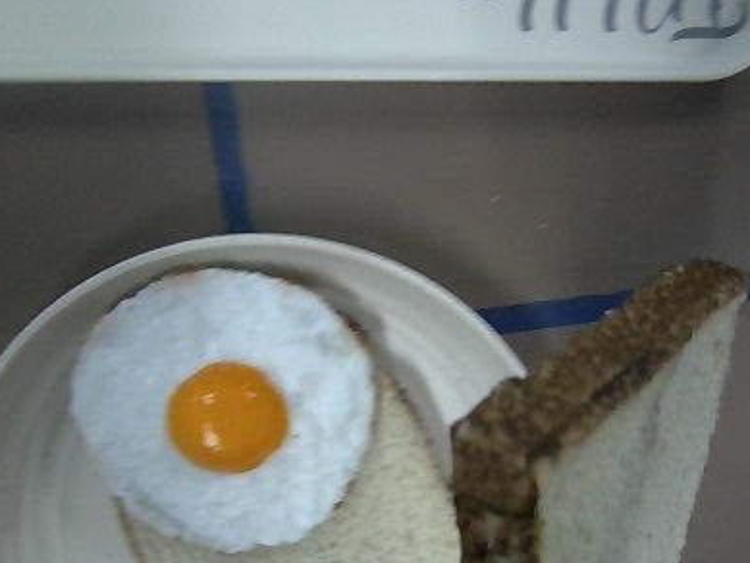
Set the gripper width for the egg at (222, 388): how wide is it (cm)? 9.2 centimeters
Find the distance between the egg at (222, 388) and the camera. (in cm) 27.4 centimeters
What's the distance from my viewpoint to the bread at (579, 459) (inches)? 6.1 inches
